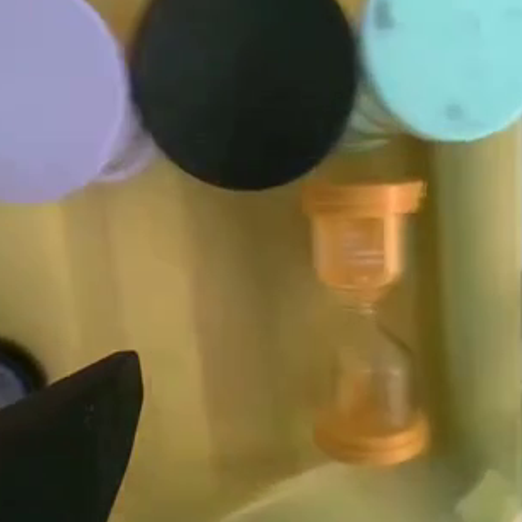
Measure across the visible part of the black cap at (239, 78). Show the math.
Physical size ≈ 4.4 cm
Opposite edges: (133, 78), (355, 78)
Size in the image = 355 - 133 = 222 px
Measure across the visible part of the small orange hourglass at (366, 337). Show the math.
Physical size ≈ 9.6 cm
Opposite edges: (363, 184), (369, 464)
Size in the image = √((369 - 363)² + (464 - 184)²) = 280 px
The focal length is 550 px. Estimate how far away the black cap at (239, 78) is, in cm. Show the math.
Depth = focal length · physical size / size in the image = 550 · 4.4 / 222 = 10.9 cm
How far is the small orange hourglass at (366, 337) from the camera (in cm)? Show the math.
Depth = focal length · physical size / size in the image = 550 · 9.6 / 280 = 18.9 cm
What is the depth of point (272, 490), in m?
0.225
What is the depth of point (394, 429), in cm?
19.5
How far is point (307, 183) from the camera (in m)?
0.214
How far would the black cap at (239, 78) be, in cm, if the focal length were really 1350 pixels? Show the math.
Depth = focal length · physical size / size in the image = 1350 · 4.4 / 222 = 26.8 cm
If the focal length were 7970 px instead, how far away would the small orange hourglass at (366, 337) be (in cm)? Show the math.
Depth = focal length · physical size / size in the image = 7970 · 9.6 / 280 = 273.3 cm
